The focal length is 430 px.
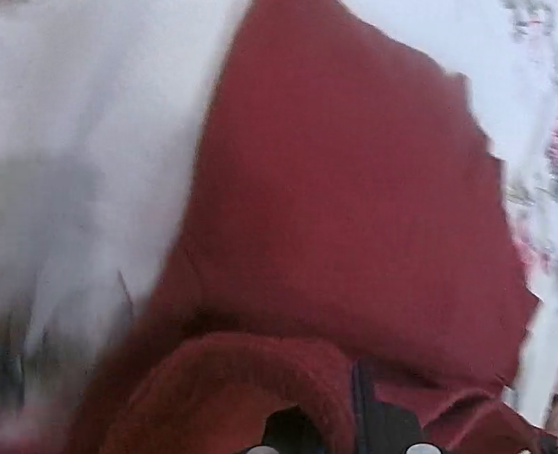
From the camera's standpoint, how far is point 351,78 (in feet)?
0.828

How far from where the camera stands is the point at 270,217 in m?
0.222

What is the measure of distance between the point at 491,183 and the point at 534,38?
0.284m

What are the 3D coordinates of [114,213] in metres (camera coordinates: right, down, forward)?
(-0.058, -0.006, 0.144)

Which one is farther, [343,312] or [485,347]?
[485,347]

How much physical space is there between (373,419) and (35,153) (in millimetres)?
126

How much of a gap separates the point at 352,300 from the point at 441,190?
134mm

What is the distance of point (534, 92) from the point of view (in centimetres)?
48.4

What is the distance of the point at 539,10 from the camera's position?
50.3 centimetres

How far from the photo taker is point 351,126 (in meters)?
0.254

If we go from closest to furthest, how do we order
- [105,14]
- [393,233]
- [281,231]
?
1. [105,14]
2. [281,231]
3. [393,233]

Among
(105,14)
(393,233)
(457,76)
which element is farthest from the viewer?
(457,76)

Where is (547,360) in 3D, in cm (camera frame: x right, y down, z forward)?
(45.5, 22.5, 60.0)

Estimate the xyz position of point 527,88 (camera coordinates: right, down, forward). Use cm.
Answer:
(31.8, -19.0, 47.1)

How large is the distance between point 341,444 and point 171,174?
11.6 cm

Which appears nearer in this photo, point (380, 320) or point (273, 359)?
point (273, 359)

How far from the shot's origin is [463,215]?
1.135 ft

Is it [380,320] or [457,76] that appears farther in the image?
[457,76]

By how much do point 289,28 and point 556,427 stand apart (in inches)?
33.87

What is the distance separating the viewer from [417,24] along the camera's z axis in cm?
31.5

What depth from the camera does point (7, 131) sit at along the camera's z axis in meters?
0.113

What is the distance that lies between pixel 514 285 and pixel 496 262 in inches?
2.64

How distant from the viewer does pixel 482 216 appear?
0.374 m
